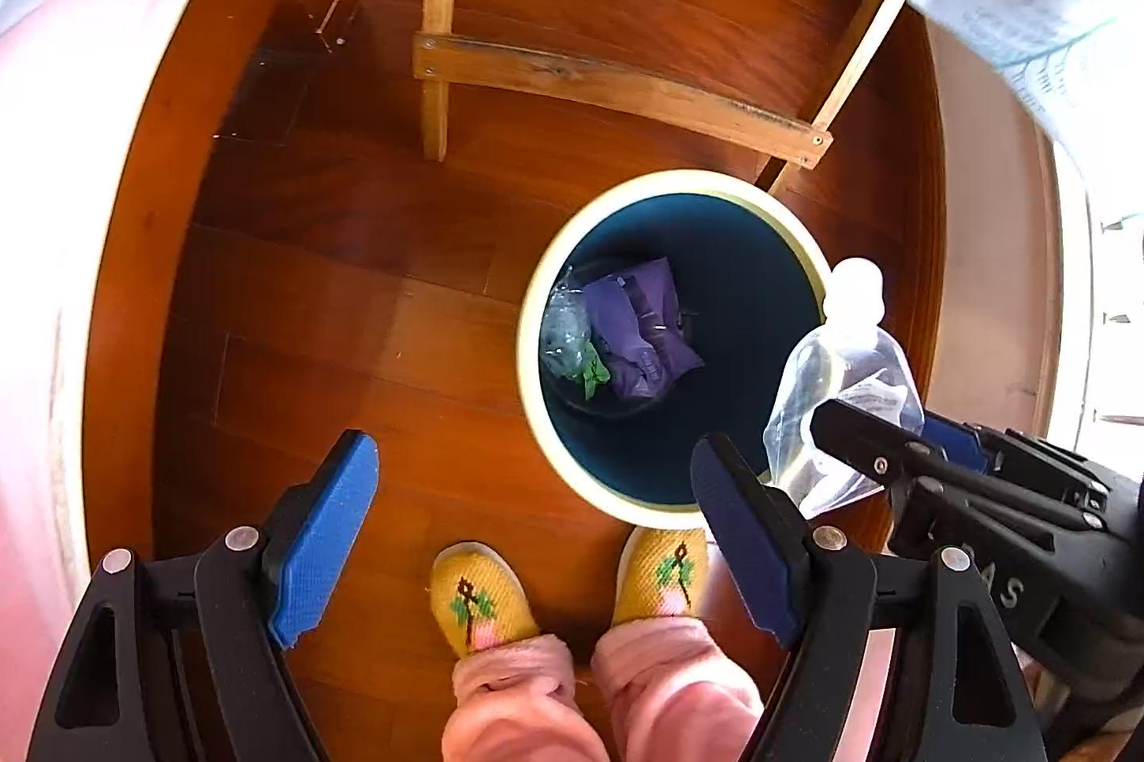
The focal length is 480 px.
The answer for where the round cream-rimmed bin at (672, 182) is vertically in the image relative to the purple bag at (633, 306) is up.
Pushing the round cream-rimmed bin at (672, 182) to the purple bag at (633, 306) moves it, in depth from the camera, farther
